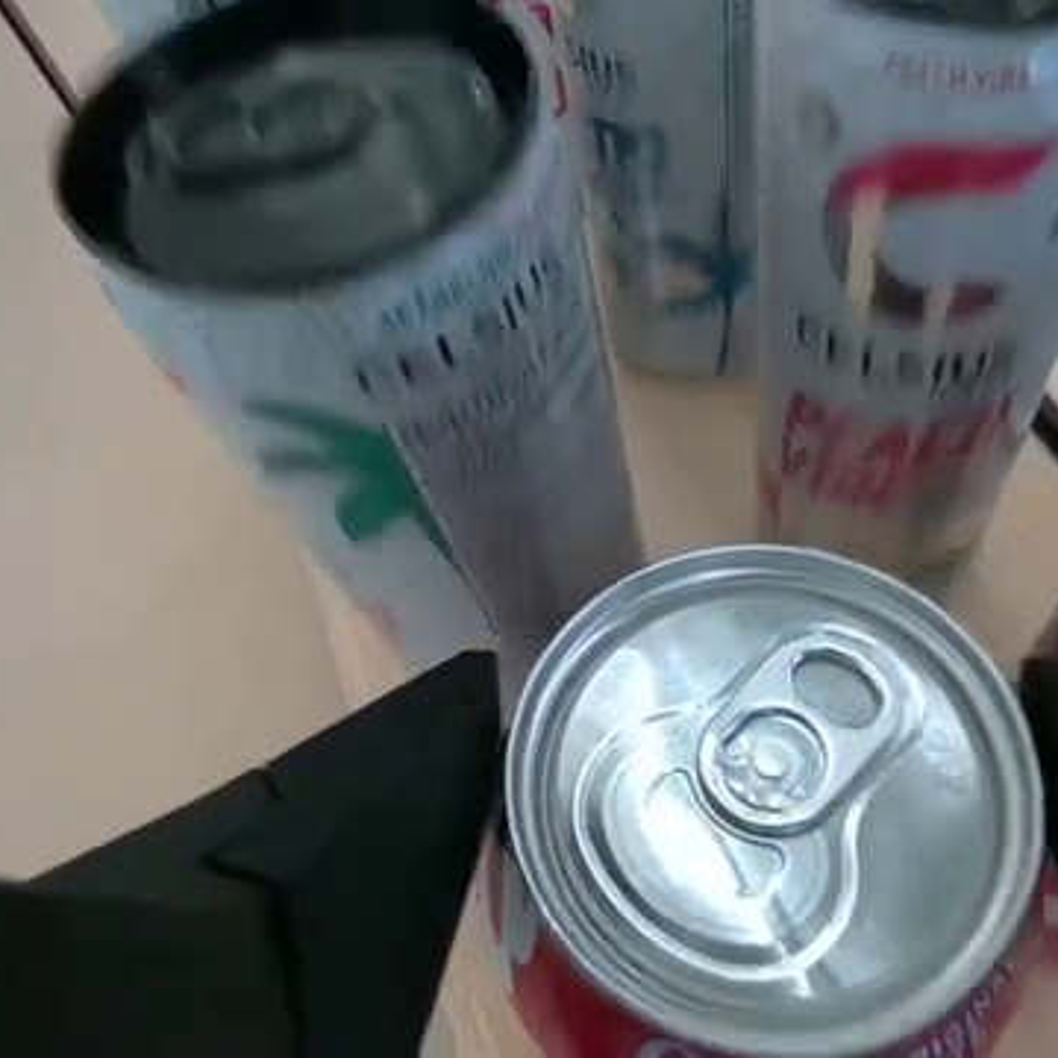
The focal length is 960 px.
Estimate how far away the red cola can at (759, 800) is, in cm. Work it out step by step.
True size ≈ 5.2 cm
Edges: (506, 800), (1041, 800)
Size in the image = 1041 - 506 = 535 px
Depth = focal length * true size / size in the image = 960 * 5.2 / 535 = 9.3 cm
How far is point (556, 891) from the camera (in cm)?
8.8
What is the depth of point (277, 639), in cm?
28.5
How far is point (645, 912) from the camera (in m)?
0.087
